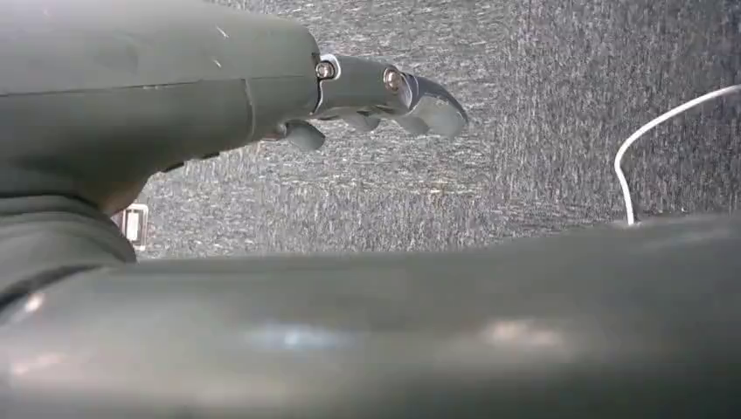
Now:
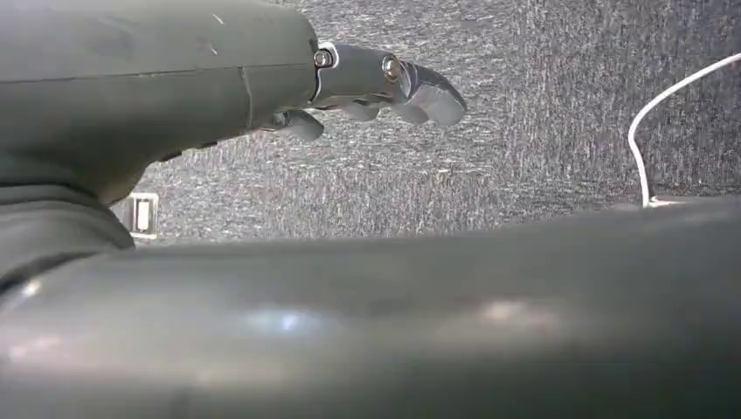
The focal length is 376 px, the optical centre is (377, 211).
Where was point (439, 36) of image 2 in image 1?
[433, 59]
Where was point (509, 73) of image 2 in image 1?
[501, 98]
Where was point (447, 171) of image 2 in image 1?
[439, 192]
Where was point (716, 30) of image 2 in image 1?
[698, 65]
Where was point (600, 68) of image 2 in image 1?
[588, 96]
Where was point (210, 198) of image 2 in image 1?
[201, 211]
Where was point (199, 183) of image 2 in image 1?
[190, 196]
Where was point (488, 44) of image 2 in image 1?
[481, 69]
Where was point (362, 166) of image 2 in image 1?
[354, 184]
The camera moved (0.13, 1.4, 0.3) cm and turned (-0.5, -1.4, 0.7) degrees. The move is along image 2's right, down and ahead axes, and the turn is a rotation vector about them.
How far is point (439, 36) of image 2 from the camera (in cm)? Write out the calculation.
Match in image 1: (433, 59)
Lens distortion: small
Corrected for the turn = (433, 59) rotated by (0.5, 1.4, -0.7) degrees = (441, 54)
Parallax in y = 54 - 36 = 18 px
Pixels from centre = 54 - 211 = -157 px
Depth = (focal length × move down - pixels from centre × move ahead) / parallax = (376 × 1.4 - (-157) × 0.3) / 18 = (526.4 - (-47.1)) / 18 = 573.5 / 18 = 31.9 cm
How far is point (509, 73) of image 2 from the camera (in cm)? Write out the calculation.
Match in image 1: (501, 98)
Lens distortion: small
Corrected for the turn = (501, 98) rotated by (0.5, 1.4, -0.7) degrees = (510, 92)
Parallax in y = 92 - 73 = 19 px
Pixels from centre = 92 - 211 = -119 px
Depth = (focal length × move down - pixels from centre × move ahead) / parallax = (376 × 1.4 - (-119) × 0.3) / 19 = (526.4 - (-35.7)) / 19 = 562.1 / 19 = 29.6 cm
